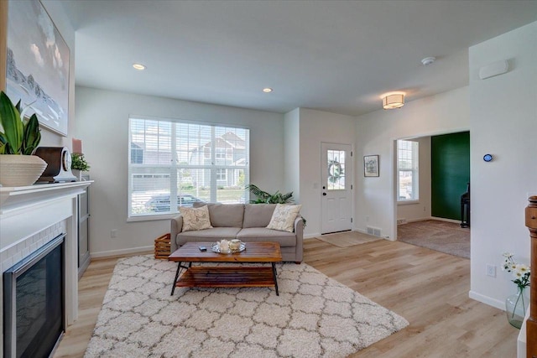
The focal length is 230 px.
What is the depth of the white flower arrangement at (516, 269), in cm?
198.4
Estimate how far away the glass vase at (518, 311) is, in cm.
201.8
